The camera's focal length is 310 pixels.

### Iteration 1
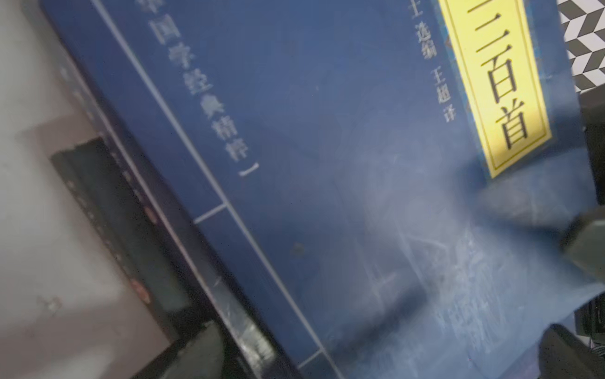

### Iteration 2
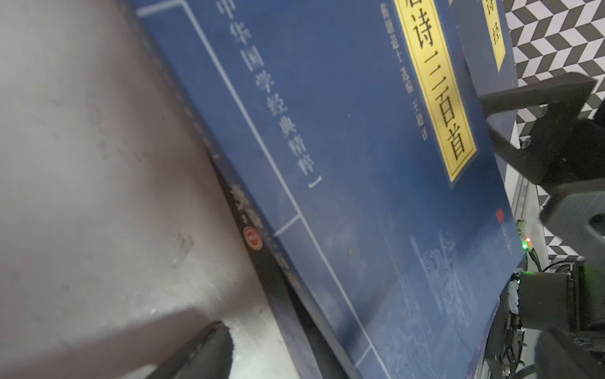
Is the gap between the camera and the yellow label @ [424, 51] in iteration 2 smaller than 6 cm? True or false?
False

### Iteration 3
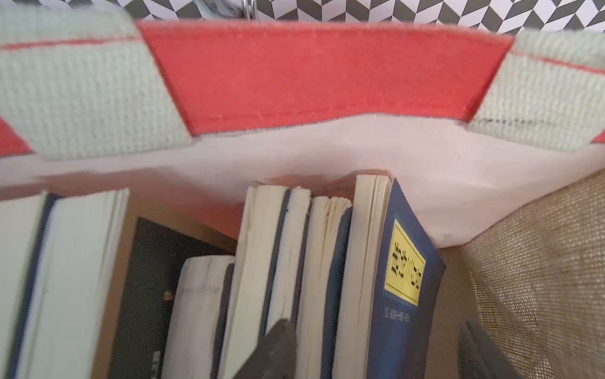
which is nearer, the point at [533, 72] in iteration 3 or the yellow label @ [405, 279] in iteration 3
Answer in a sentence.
Comparing how far the point at [533, 72] in iteration 3 and the yellow label @ [405, 279] in iteration 3 are from the camera, the nearer is the point at [533, 72] in iteration 3.
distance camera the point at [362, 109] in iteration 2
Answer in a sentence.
From the lens, the point at [362, 109] in iteration 2 is about 10.8 cm away.
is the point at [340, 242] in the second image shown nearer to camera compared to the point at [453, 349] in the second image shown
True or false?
True
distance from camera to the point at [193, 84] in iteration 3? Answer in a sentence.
Measured from the camera, the point at [193, 84] in iteration 3 is 7.9 cm away.
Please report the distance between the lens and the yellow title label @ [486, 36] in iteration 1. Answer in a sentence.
The yellow title label @ [486, 36] in iteration 1 has a depth from the camera of 9.2 cm.
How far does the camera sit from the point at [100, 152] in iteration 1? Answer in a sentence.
The depth at the point at [100, 152] in iteration 1 is 9.1 cm.
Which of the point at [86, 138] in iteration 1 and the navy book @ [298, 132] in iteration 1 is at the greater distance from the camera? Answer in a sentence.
From the camera's viewpoint, the farther of the point at [86, 138] in iteration 1 and the navy book @ [298, 132] in iteration 1 is the point at [86, 138] in iteration 1.
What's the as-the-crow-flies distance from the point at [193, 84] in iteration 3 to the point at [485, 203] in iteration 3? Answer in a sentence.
The real-world distance between the point at [193, 84] in iteration 3 and the point at [485, 203] in iteration 3 is approximately 15.0 cm.
